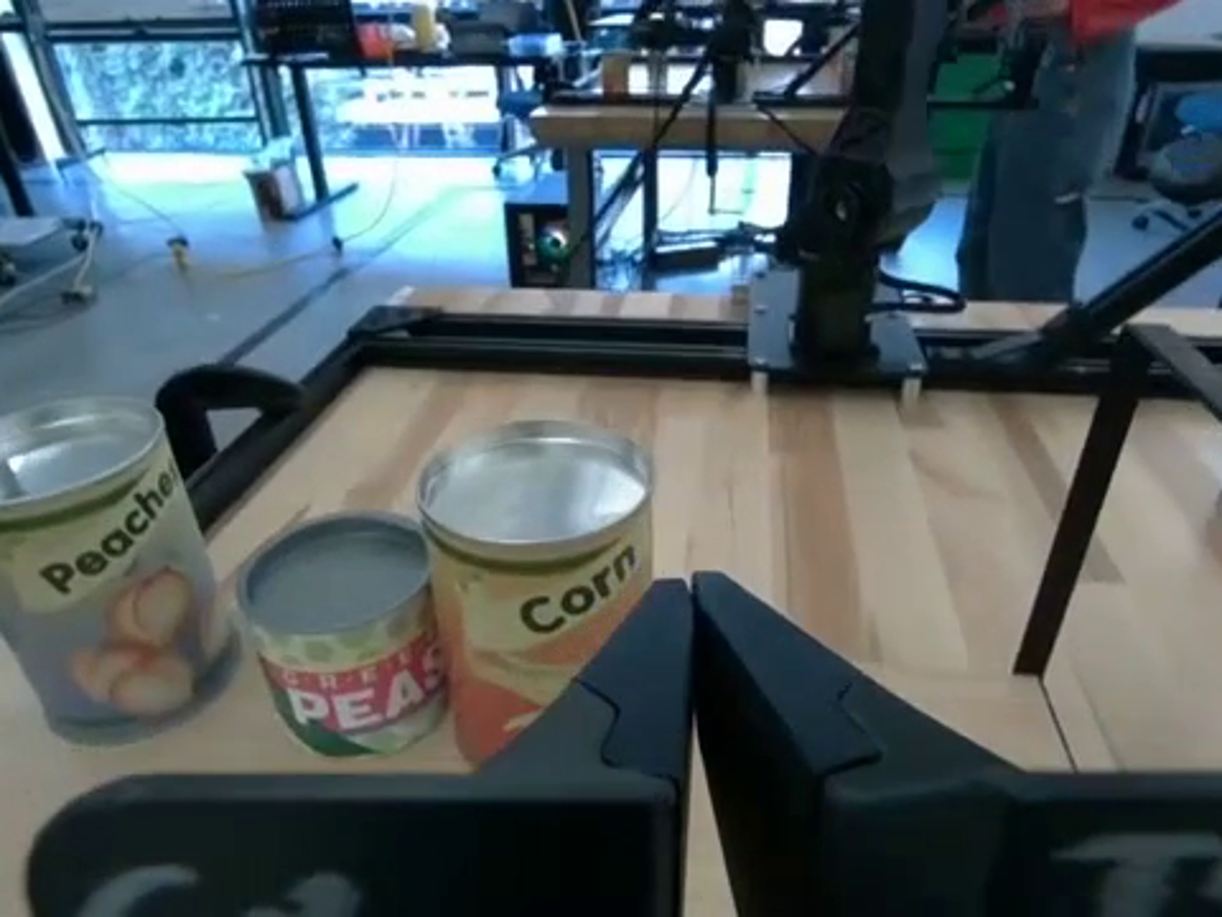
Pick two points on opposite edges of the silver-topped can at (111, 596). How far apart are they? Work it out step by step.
Real size ≈ 11.3 cm
Opposite edges: (20, 413), (173, 719)
Apparent size = sqrt((173 - 20)^2 + (719 - 413)^2) = 342 px
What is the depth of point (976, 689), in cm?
28.8
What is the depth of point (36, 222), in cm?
329.9
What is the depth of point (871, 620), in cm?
38.4
